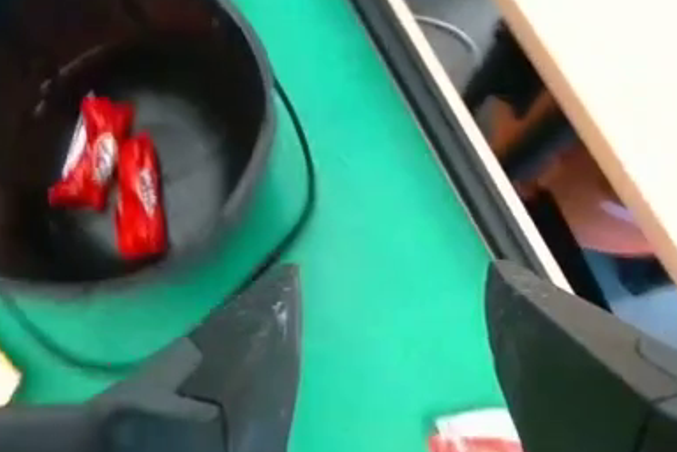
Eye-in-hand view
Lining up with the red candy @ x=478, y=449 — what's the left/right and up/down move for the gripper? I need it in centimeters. 7.8 cm to the right, 20.9 cm down
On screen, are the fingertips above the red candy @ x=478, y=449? yes
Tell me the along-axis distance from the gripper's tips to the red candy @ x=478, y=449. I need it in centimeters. 17.7 cm
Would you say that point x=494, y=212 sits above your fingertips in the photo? yes
